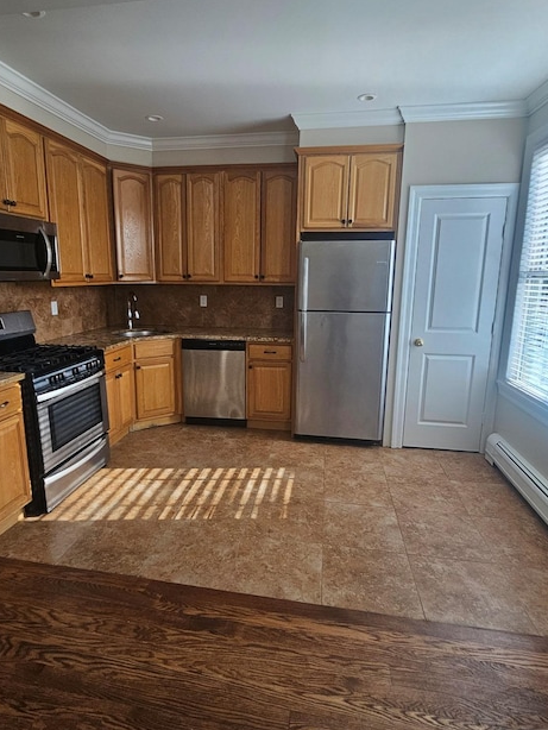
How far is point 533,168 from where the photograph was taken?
2974 millimetres

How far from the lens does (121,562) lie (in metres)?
2.18

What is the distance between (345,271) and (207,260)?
1.40m

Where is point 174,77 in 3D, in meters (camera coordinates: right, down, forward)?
(-0.67, -1.90, 2.61)

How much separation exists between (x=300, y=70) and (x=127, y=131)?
189 centimetres

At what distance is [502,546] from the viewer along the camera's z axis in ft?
7.91

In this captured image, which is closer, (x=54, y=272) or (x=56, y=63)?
(x=56, y=63)

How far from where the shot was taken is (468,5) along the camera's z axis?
6.32 feet

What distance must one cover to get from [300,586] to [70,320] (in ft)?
9.92

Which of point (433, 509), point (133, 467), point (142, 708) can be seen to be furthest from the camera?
point (133, 467)

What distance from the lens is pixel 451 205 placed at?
325 centimetres

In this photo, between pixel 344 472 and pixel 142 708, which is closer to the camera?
pixel 142 708

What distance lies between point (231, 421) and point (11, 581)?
2.32m

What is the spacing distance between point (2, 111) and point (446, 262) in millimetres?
3336

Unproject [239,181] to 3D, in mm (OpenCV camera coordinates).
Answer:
(-338, -1754, 3828)

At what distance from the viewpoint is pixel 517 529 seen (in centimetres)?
257

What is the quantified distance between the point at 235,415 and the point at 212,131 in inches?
105

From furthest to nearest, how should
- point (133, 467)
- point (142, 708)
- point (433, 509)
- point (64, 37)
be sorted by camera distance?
1. point (133, 467)
2. point (433, 509)
3. point (64, 37)
4. point (142, 708)

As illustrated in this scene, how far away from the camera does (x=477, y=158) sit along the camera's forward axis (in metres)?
3.18

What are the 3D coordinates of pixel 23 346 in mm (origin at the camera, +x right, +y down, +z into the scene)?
(-1935, -149, 3065)

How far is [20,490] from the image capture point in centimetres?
246

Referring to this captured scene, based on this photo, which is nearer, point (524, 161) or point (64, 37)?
point (64, 37)

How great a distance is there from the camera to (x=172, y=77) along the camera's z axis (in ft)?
8.57
